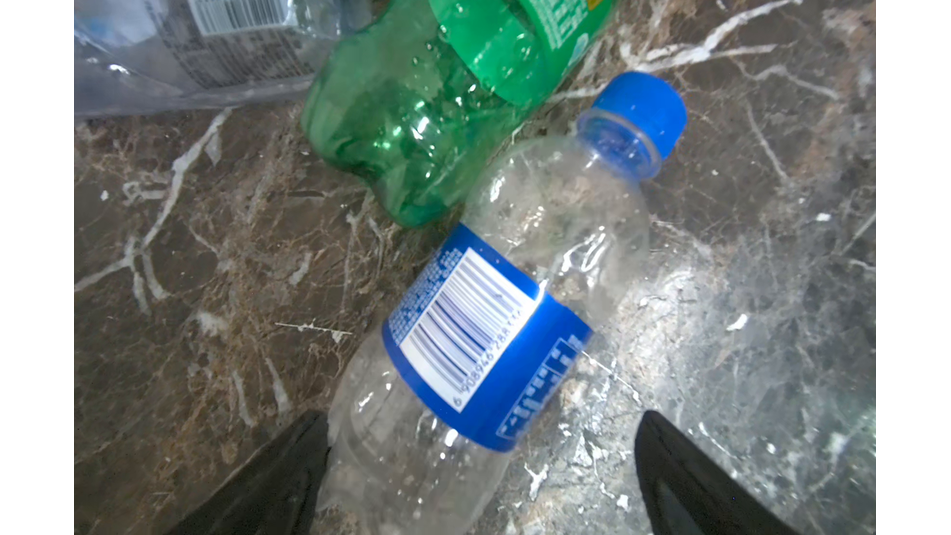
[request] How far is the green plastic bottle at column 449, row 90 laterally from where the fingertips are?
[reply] Approximately 0.9 centimeters to the left.
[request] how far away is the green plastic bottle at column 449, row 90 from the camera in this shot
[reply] 9.7 centimeters or so.
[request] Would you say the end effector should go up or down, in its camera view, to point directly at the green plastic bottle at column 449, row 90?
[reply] Up, toward the green plastic bottle at column 449, row 90.
